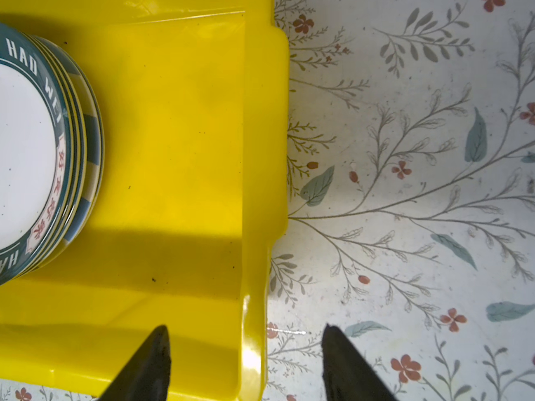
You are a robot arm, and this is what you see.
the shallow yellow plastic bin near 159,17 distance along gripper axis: 20.1 cm.
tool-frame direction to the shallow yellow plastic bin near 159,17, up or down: Up.
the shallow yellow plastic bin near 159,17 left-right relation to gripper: Left.
